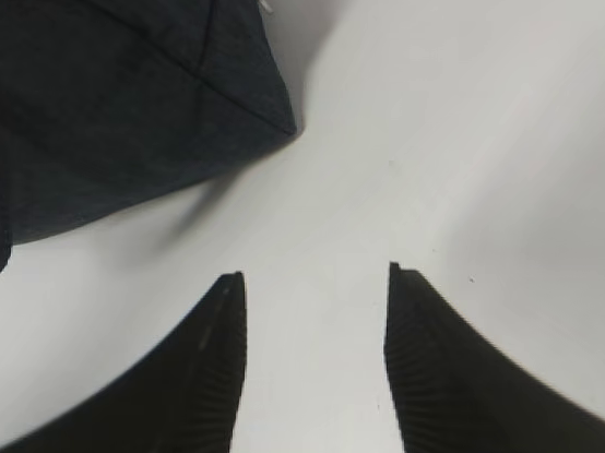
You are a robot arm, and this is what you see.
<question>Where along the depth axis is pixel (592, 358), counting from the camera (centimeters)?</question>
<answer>22.9 centimeters</answer>
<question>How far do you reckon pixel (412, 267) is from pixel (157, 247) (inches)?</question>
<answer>6.2 inches</answer>
